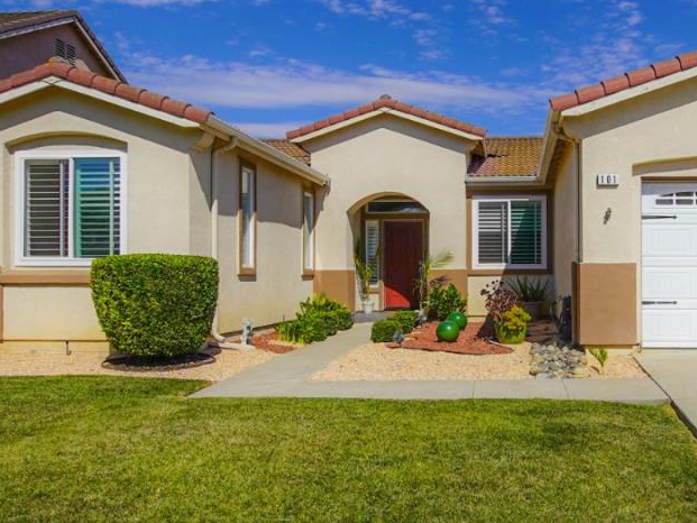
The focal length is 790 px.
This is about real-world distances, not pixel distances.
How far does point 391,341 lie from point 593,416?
662cm

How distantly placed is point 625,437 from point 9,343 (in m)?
9.39

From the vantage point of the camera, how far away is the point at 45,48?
21.2 m

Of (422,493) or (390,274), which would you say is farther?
(390,274)

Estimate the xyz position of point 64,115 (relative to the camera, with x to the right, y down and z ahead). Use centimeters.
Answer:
(-389, -207, 1227)

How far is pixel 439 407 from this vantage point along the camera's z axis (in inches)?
298

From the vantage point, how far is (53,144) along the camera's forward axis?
12342 mm

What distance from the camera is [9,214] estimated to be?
40.8 ft

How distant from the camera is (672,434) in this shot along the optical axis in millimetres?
6080

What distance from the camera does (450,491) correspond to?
504 centimetres

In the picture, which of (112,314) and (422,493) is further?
(112,314)

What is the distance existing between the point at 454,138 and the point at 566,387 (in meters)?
10.7

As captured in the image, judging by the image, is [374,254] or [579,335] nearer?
[579,335]

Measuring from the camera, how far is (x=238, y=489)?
5.39 metres

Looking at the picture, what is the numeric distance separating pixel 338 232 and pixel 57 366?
327 inches

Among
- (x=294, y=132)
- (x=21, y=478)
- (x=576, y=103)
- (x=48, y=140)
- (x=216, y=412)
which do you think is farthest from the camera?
(x=294, y=132)

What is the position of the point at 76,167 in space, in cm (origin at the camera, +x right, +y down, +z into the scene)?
(-374, -133, 1229)

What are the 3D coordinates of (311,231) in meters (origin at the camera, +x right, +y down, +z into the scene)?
(-0.71, -0.66, 18.49)

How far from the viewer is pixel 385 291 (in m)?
20.7

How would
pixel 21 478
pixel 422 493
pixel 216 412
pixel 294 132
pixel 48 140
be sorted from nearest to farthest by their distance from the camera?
pixel 422 493, pixel 21 478, pixel 216 412, pixel 48 140, pixel 294 132

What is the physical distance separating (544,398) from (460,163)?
36.2 feet

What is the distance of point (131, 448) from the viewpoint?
260 inches

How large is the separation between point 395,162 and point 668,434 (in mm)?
13023
